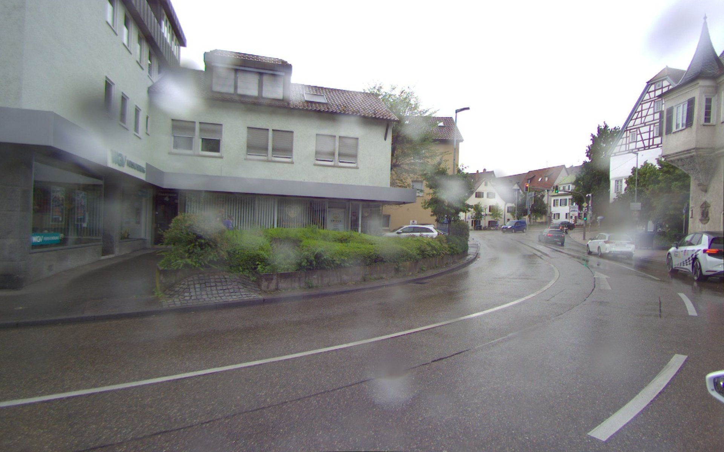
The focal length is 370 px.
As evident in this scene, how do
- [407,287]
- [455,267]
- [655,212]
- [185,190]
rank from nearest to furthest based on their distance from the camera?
[407,287], [455,267], [185,190], [655,212]

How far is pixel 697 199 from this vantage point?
20.9m

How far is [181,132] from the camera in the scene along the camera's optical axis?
55.5 feet

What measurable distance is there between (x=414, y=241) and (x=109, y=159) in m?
10.0

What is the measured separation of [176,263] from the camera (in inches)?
320

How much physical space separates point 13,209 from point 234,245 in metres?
4.41

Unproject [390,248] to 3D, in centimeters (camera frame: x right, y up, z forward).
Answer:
(84, -63, 1210)

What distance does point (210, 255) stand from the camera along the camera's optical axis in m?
8.46

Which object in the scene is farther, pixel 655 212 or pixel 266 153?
pixel 655 212

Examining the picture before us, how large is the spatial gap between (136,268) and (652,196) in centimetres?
3685

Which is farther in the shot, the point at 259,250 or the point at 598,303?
the point at 259,250

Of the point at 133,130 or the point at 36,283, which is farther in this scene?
the point at 133,130

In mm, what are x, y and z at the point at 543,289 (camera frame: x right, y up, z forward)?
(4538, -1481, 9417)

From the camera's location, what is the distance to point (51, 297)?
719 centimetres

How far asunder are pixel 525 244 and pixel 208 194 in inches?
956

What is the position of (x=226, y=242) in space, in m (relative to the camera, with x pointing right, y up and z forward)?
(-3.33, -0.32, 8.97)

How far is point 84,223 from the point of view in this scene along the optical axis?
12712 mm

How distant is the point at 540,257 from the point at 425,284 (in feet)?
28.5

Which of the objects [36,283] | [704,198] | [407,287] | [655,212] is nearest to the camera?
[36,283]

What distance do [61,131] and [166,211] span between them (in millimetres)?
13193

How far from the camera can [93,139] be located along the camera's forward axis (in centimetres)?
947

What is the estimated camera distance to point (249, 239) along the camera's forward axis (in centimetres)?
938

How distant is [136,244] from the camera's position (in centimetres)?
1562
